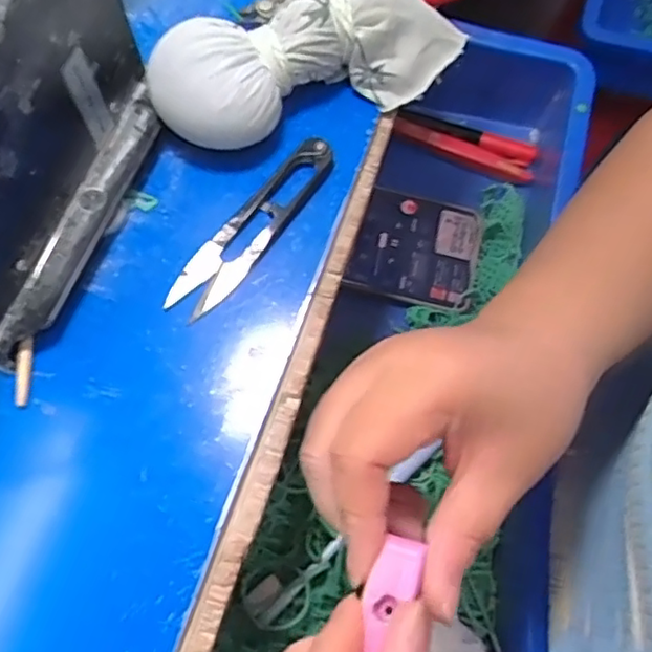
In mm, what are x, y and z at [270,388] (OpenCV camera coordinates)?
(-23, 26, 278)

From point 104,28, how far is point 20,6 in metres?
0.060

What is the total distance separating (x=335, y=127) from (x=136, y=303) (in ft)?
0.418

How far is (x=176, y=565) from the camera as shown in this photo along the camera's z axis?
0.252 metres

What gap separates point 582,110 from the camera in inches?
15.99

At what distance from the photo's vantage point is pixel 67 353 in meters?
0.281

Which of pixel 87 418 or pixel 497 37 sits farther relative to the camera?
pixel 497 37

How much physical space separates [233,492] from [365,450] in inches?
3.11

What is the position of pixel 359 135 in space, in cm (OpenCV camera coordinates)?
(1.6, -9.3, 32.0)

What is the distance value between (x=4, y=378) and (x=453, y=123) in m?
0.351

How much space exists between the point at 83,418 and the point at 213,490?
62 mm

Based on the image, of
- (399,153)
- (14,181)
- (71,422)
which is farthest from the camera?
(399,153)

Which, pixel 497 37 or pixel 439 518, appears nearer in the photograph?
pixel 439 518

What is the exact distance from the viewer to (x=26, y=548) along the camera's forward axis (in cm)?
25.3

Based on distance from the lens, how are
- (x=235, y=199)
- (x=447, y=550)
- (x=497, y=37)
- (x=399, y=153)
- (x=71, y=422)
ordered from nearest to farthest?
(x=447, y=550) < (x=71, y=422) < (x=235, y=199) < (x=497, y=37) < (x=399, y=153)

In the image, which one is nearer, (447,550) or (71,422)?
(447,550)

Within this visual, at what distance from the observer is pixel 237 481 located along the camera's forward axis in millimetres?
264

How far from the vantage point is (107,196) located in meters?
0.291

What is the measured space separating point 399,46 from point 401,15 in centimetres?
1.4

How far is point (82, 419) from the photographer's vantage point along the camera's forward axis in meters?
0.270

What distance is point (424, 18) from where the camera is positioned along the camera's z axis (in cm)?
31.6

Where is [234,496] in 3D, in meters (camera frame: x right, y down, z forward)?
(-0.036, 0.067, 0.263)

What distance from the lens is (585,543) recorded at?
1.097 feet
